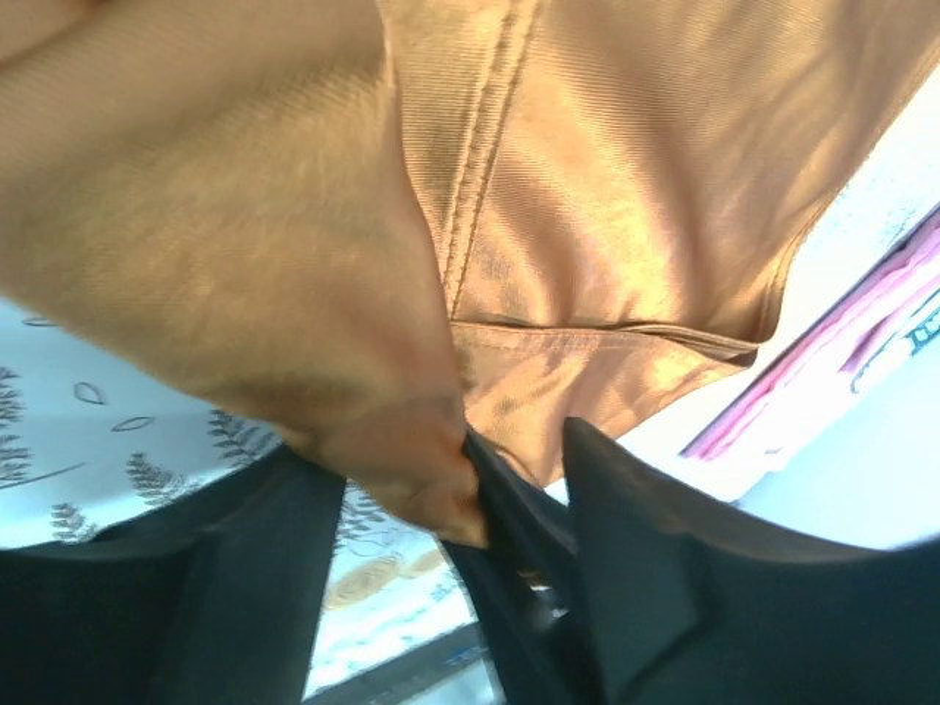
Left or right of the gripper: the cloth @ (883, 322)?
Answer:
right
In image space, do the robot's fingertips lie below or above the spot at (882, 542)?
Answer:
above
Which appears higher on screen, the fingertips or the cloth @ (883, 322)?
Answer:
the cloth @ (883, 322)
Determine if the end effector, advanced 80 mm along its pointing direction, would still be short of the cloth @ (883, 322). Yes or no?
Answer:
yes
